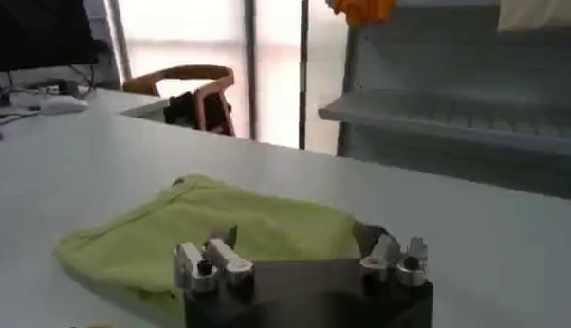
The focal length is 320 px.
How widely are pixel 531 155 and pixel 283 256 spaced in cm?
126.1

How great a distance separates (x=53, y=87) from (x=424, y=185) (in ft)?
3.984

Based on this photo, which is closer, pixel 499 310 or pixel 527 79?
pixel 499 310

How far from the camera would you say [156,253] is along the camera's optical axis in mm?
316

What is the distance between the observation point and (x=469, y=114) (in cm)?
104.3

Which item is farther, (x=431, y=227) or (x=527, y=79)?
(x=527, y=79)

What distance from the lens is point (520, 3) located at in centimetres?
76.2

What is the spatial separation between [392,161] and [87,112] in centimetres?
117.6

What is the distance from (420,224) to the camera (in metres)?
0.372

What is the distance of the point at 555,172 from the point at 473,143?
0.947 ft

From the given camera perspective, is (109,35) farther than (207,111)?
Yes

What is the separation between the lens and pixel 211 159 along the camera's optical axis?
0.552m

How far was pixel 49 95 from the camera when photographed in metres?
0.995

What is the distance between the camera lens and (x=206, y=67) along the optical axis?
198.9 centimetres

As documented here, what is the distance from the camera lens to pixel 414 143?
4.403ft

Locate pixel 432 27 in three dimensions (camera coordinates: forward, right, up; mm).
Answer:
(1188, 565, 524)

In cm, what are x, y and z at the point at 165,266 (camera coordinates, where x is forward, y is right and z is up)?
(30.2, -11.5, -9.9)

